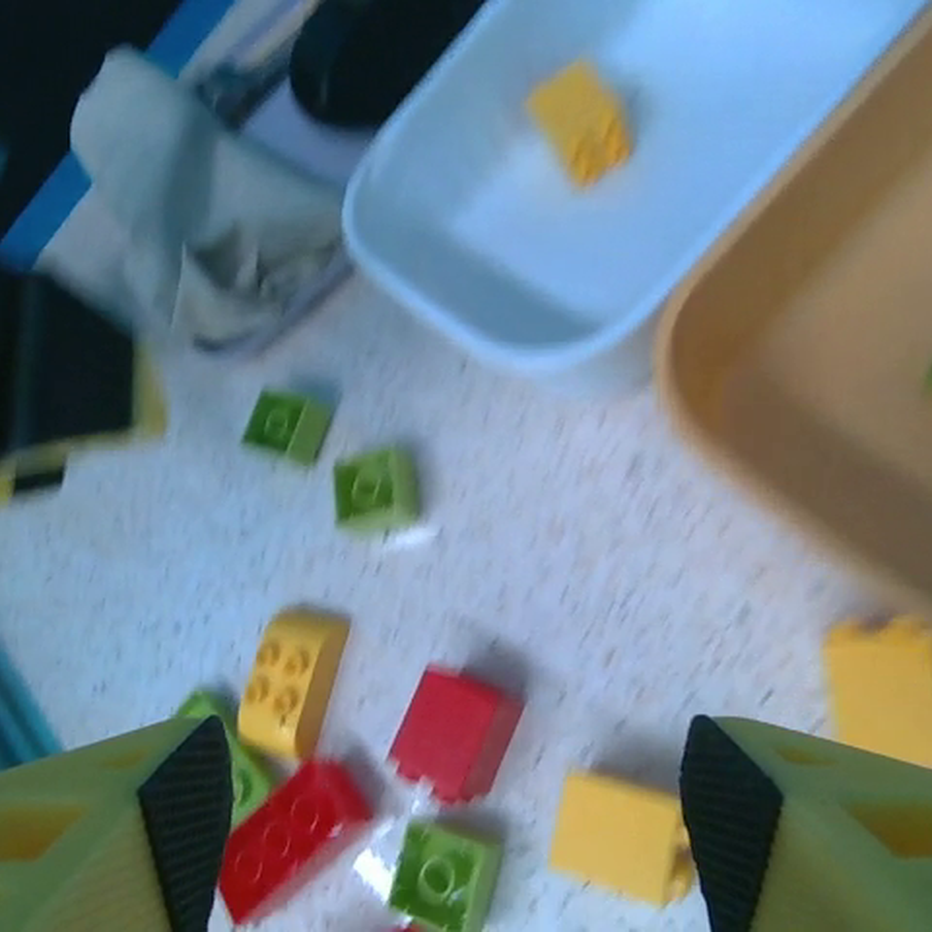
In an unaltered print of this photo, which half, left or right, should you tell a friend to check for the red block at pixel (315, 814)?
left
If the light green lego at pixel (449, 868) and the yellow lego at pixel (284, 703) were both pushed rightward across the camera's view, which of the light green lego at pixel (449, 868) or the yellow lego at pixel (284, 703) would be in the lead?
the light green lego
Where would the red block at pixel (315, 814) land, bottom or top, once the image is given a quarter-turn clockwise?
top
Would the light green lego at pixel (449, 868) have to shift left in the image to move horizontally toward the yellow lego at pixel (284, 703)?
yes
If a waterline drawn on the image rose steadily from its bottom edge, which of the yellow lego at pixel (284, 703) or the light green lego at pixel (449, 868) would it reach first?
the light green lego
